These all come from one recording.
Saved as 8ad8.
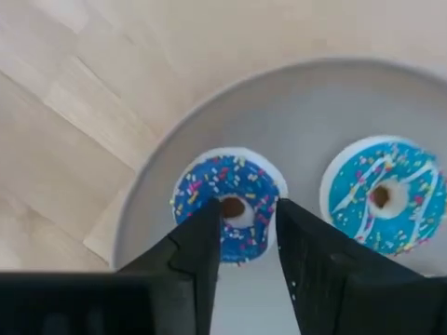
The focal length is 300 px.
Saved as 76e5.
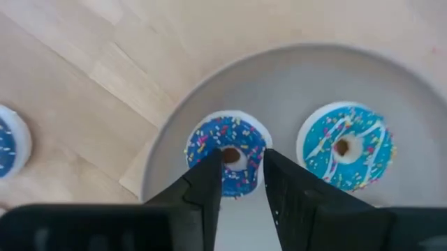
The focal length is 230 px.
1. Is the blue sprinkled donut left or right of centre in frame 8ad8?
right
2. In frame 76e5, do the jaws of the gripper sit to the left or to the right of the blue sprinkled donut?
left
